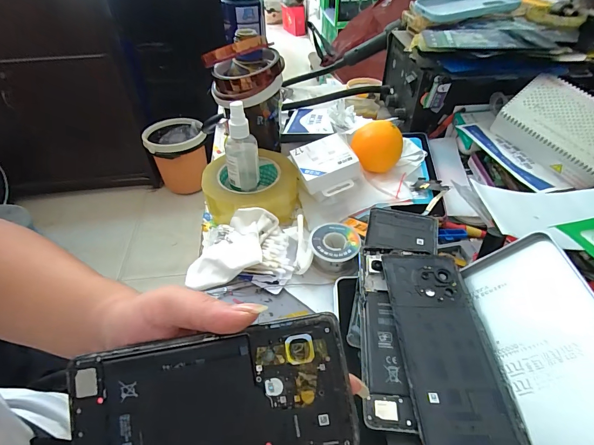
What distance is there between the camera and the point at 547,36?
1.481 ft

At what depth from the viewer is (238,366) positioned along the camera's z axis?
190 mm

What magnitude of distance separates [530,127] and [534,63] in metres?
0.093

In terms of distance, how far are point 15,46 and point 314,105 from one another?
1.275 metres

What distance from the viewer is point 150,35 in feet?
4.441

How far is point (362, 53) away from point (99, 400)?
0.679 metres

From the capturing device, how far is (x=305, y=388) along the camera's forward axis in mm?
186

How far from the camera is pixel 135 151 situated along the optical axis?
59.91 inches

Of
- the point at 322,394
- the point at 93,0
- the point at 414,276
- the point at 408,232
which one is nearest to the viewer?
the point at 322,394

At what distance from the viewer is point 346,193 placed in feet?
1.420

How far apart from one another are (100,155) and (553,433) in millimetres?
1726

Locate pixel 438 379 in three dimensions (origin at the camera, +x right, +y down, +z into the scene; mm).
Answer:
(104, 115, 245)

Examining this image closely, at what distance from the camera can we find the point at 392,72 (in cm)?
60.2

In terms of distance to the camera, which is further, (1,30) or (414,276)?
(1,30)

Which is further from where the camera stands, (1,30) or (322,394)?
(1,30)

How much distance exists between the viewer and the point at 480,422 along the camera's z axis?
0.748ft

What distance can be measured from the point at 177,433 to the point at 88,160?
1644 mm

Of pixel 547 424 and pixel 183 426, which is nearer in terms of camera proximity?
pixel 183 426

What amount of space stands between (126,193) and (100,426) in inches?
64.57

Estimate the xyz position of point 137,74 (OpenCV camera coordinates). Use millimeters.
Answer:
(-626, -580, 1315)

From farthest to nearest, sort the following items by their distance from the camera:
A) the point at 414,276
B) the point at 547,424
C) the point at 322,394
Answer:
the point at 414,276 → the point at 547,424 → the point at 322,394

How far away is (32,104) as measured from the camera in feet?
4.359

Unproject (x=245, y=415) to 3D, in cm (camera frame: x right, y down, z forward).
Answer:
(-2.9, 10.8, 18.8)
